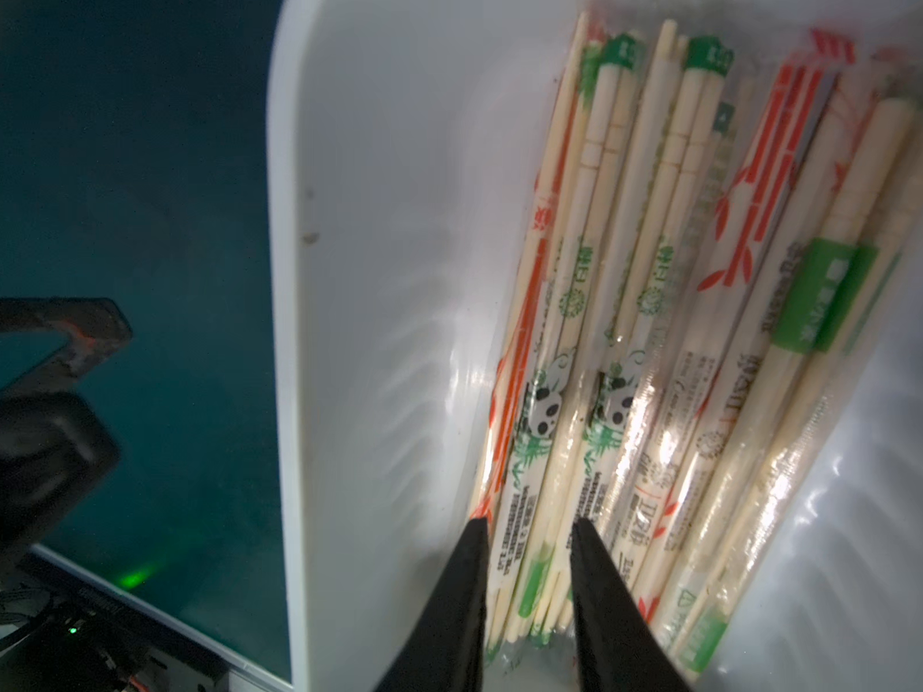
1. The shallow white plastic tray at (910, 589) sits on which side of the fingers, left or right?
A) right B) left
A)
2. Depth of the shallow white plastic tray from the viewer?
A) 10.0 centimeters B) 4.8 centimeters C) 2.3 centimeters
A)
